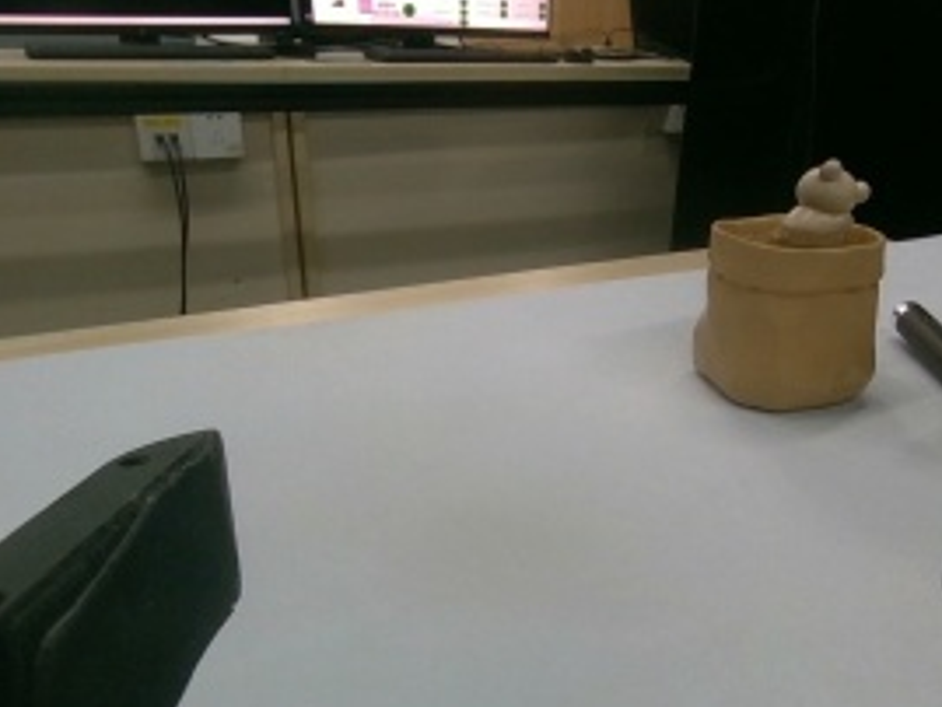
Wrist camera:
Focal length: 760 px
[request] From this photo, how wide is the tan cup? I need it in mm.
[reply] 74 mm
